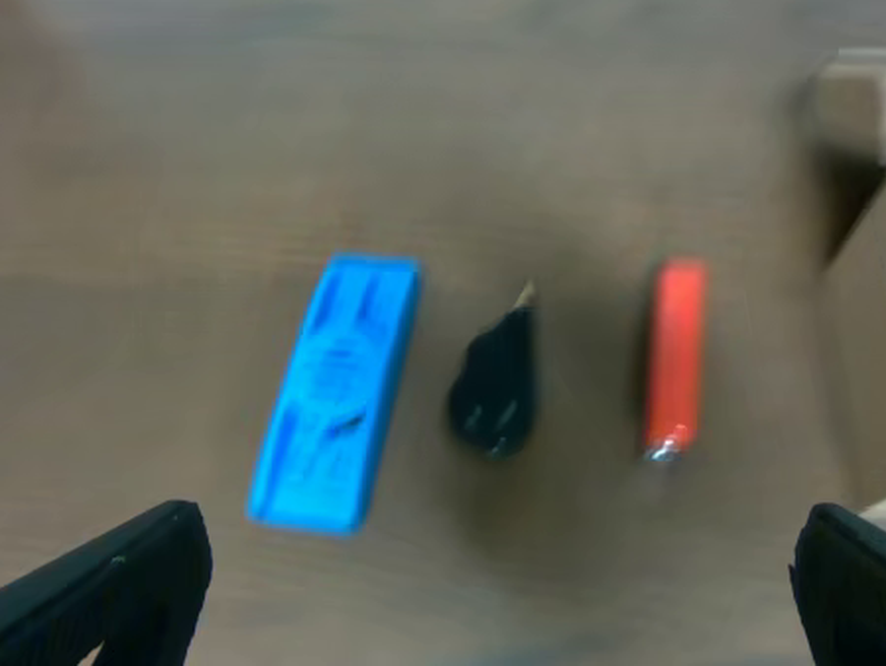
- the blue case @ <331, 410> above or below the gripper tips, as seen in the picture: Above.
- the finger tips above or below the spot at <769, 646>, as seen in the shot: Above.
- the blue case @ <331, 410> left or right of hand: Left.
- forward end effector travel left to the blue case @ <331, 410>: 191 mm.
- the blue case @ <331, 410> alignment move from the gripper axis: Left by 81 mm / down by 110 mm.
